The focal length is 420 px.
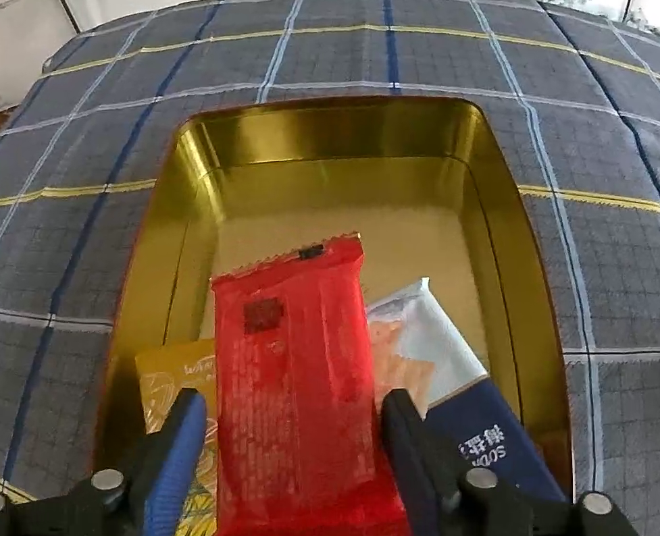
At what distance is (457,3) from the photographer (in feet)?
1.318

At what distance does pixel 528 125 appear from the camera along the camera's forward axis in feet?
0.907

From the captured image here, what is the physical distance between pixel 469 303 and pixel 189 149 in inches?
7.11

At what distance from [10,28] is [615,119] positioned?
4.474ft

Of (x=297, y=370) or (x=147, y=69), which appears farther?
(x=147, y=69)

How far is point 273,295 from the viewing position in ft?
0.483

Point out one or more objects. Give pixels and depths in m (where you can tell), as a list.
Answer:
- red snack packet (296, 408): 0.118 m
- yellow packet (178, 384)
- gold tin (336, 138): 0.247 m

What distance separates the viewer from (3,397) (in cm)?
18.9

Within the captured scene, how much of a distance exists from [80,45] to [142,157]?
34.6cm

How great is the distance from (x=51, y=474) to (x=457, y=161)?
303 mm

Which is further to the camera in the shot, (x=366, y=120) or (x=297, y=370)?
(x=366, y=120)

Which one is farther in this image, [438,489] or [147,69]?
[147,69]

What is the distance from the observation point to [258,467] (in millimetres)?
108

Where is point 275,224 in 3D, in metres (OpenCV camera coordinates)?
(-0.031, -0.026, 0.241)

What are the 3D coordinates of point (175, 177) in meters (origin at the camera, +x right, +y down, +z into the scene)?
(-0.085, -0.051, 0.216)

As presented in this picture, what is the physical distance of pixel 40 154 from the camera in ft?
1.024

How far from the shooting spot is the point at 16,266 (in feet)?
0.795

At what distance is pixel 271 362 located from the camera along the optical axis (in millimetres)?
129
